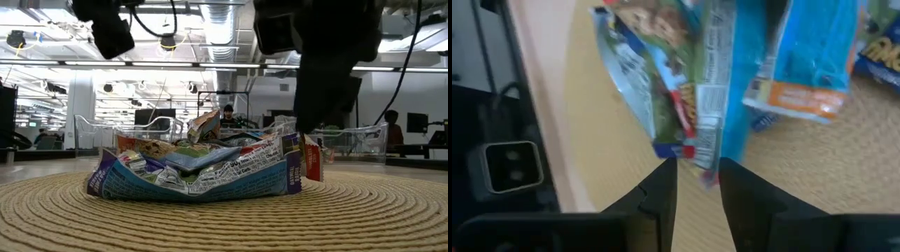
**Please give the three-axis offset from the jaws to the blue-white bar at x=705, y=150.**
0.004 metres right / 0.004 metres up / 0.010 metres forward

